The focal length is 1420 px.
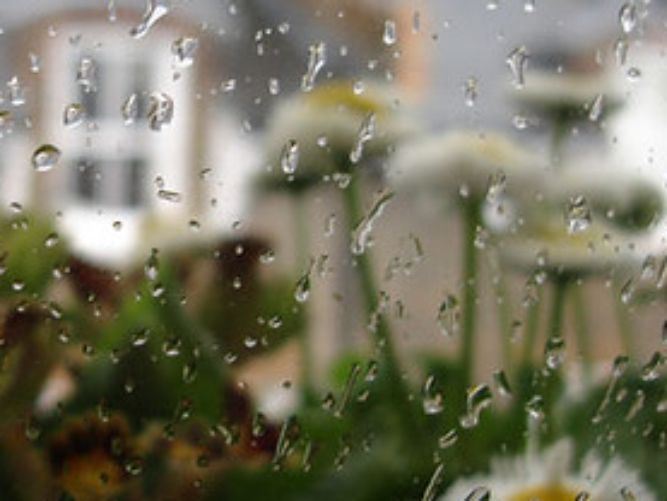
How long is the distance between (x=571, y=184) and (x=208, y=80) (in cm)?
14

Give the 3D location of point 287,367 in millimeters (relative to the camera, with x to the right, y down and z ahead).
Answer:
(-14, 35, 431)

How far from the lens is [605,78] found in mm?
483

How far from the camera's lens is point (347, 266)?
1.42ft

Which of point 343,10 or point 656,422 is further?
point 656,422

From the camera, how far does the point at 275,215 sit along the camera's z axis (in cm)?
42

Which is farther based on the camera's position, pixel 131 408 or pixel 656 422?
pixel 656 422

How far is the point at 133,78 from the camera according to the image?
0.39m

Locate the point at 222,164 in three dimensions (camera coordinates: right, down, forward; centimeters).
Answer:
(-3, -2, 41)

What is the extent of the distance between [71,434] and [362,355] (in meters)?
0.10

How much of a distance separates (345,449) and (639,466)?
12cm

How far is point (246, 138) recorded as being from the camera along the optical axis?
0.41m

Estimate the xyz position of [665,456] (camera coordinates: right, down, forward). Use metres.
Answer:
(0.12, 0.07, 0.52)

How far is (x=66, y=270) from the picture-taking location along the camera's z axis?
0.39 m

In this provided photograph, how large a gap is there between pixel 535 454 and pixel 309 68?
0.15 m

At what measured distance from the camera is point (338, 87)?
44cm

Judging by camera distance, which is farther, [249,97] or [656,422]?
[656,422]

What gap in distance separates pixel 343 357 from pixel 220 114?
0.28 ft

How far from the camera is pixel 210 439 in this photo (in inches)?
16.4

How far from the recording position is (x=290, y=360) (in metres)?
0.43

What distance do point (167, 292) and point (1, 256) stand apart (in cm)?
5
